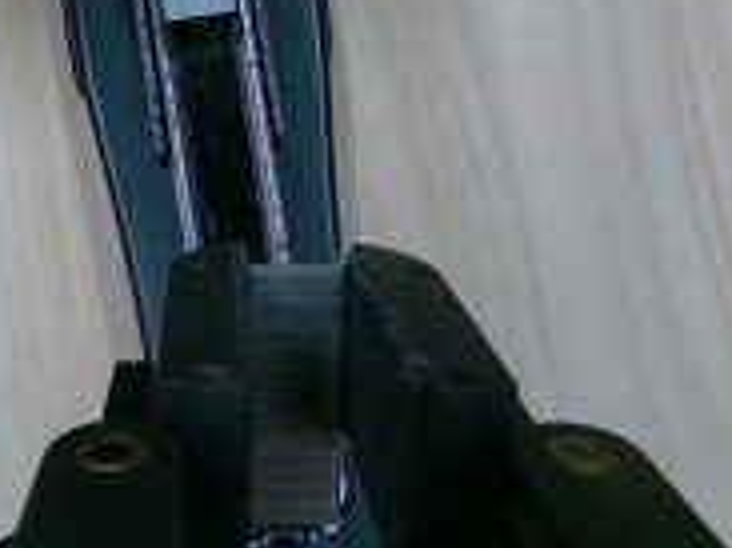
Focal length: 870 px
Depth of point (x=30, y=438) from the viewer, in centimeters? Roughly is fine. ~17cm
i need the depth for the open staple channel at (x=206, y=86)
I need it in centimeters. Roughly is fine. ~15cm
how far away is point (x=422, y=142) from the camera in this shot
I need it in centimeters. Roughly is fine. ~19cm
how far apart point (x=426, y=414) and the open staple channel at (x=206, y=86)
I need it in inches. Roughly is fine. ~4in
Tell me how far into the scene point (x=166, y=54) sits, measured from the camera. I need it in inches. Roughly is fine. ~6in
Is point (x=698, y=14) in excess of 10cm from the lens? Yep
